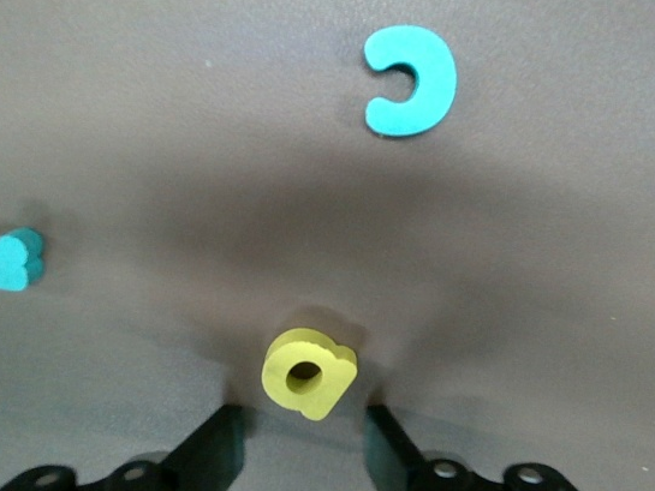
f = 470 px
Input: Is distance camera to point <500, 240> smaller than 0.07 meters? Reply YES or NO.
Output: NO
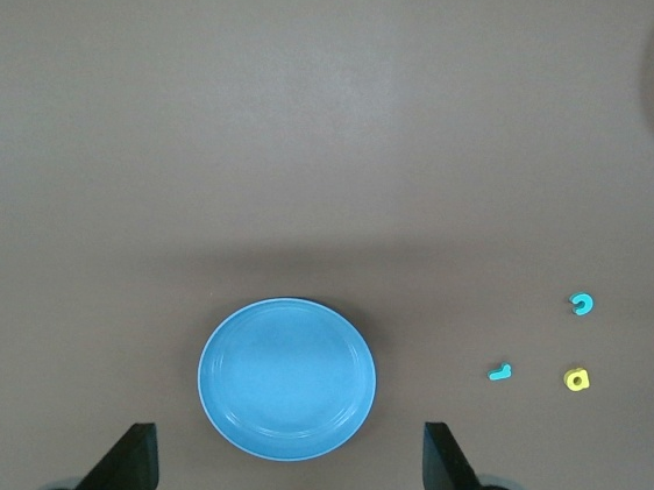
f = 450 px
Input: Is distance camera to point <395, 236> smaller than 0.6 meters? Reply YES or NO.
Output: YES
